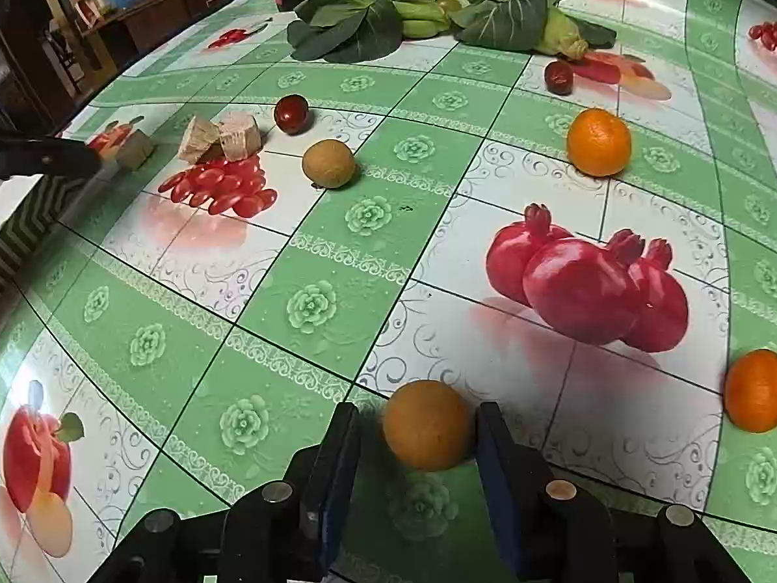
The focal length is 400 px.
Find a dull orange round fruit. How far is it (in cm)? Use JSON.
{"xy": [430, 425], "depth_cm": 10.8}
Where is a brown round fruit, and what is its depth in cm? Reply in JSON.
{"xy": [329, 164], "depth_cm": 17.1}
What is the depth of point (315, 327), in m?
0.151
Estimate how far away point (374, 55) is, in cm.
25.8
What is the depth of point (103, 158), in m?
0.251
